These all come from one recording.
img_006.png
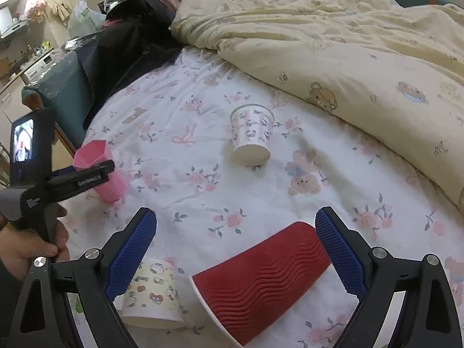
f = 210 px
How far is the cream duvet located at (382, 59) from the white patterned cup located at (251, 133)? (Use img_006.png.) Roughly 293 mm.
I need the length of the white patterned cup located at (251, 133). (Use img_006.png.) Roughly 90 mm.
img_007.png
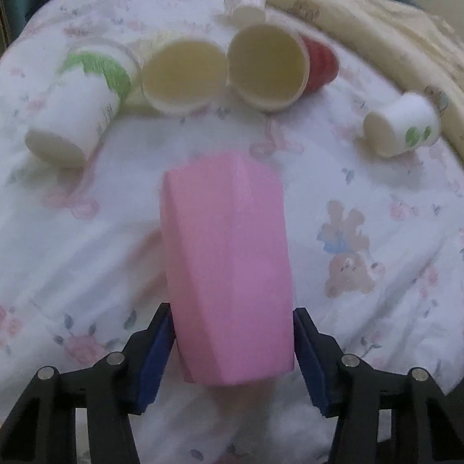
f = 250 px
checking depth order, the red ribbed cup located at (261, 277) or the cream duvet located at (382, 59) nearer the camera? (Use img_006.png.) The red ribbed cup.
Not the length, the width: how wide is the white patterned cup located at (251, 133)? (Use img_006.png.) Roughly 57 mm.
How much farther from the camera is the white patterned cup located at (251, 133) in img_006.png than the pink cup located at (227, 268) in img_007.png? 189 mm.
